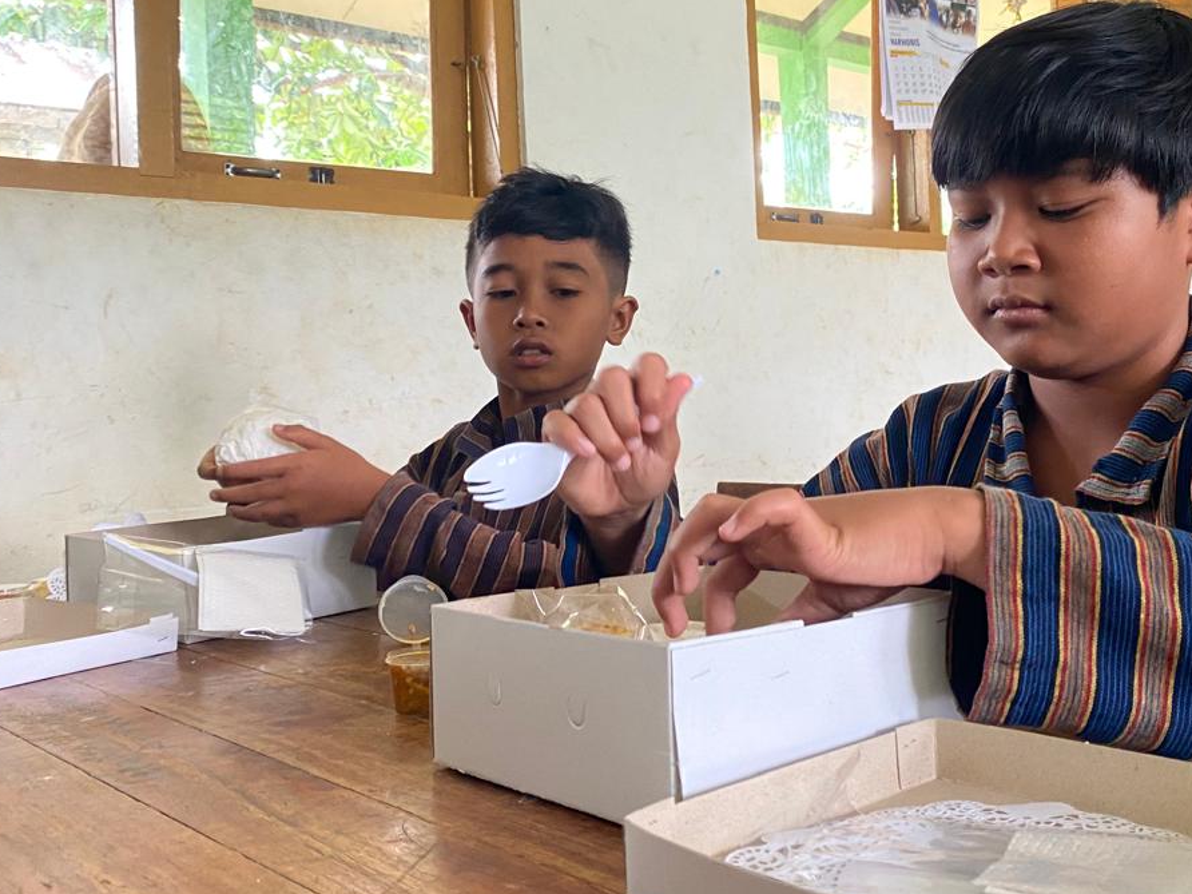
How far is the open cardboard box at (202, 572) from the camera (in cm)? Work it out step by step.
Edge pixels: (65, 588), (372, 572)
Physical size ~ 31.5 cm
Apparent size = sqrt((372 - 65)**2 + (588 - 572)**2) = 307 px
Focal length ~ 1230 px
Distance from the camera = focal length * physical size / apparent size = 1230 * 31.5 / 307 = 126.2 cm
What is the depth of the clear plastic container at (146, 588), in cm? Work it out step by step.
Edge pixels: (104, 535), (194, 640)
Physical size ~ 13.1 cm
Apparent size = sqrt((194 - 104)**2 + (640 - 535)**2) = 138 px
Distance from the camera = focal length * physical size / apparent size = 1230 * 13.1 / 138 = 116.8 cm
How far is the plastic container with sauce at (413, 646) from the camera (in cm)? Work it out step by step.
Edge pixels: (416, 575), (395, 711)
Physical size ~ 11.7 cm
Apparent size = sqrt((416 - 395)**2 + (711 - 575)**2) = 138 px
Distance from the camera = focal length * physical size / apparent size = 1230 * 11.7 / 138 = 104.3 cm
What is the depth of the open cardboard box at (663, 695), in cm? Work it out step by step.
Edge pixels: (432, 715), (959, 711)
Physical size ~ 24.5 cm
Apparent size = sqrt((959 - 432)**2 + (715 - 711)**2) = 527 px
Distance from the camera = focal length * physical size / apparent size = 1230 * 24.5 / 527 = 57.2 cm
